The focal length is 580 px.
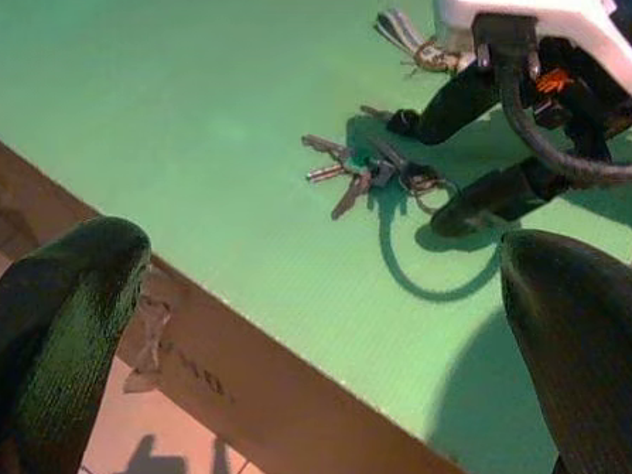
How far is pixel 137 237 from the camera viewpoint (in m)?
0.092

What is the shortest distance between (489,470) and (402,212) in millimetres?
127

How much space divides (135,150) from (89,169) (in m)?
0.027

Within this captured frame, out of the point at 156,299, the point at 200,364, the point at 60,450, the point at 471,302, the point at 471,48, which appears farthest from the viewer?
the point at 200,364

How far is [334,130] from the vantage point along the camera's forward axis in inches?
13.19

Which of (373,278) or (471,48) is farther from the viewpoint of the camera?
(373,278)

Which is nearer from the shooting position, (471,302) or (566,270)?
(566,270)

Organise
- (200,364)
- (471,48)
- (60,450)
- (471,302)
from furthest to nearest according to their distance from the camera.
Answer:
(200,364) > (471,302) > (471,48) > (60,450)

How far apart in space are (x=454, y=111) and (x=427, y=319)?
0.102 meters

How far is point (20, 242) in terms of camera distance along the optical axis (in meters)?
0.854

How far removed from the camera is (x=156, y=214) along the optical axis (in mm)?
293

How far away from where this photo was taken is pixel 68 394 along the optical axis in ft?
0.234

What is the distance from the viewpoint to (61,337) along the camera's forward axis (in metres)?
0.067

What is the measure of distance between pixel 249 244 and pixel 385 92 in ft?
0.452

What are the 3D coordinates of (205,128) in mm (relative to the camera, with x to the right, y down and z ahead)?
(-65, -64, 329)

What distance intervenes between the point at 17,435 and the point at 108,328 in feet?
0.089

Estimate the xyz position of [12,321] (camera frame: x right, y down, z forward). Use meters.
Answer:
(-0.034, 0.010, 0.062)

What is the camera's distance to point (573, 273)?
84mm

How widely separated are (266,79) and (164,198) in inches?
4.26

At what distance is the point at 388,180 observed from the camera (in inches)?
12.39

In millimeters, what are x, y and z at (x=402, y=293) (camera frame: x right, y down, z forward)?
(41, 27, 281)

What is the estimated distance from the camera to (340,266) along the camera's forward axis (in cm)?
28.6

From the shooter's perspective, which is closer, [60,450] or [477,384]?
[60,450]
